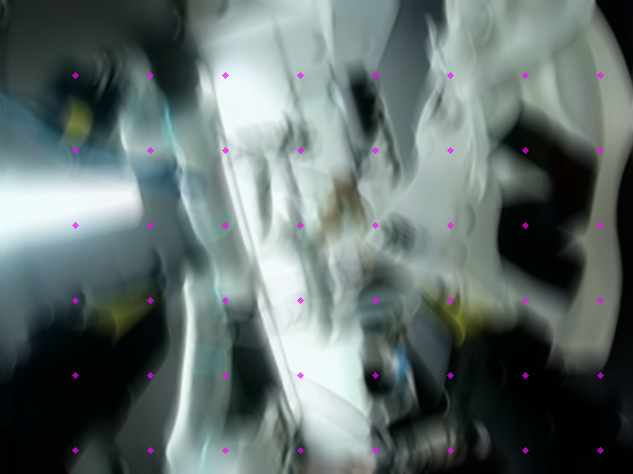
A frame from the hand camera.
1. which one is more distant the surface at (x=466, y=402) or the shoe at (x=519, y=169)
The shoe at (x=519, y=169) sits farther back.
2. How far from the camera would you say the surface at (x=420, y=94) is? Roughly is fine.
Around 0.5 m.
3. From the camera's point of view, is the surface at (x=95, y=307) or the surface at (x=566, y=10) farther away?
Probably the surface at (x=95, y=307).
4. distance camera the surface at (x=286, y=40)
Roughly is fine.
Maybe 4.3 m.
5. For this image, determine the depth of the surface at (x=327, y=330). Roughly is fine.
Roughly 2.1 m.
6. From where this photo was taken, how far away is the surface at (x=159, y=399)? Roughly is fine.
Roughly 3.3 m.
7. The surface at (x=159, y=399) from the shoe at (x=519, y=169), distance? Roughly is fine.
Looks like 4.1 m.
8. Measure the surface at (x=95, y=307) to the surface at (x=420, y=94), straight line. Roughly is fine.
3.3 m or so.
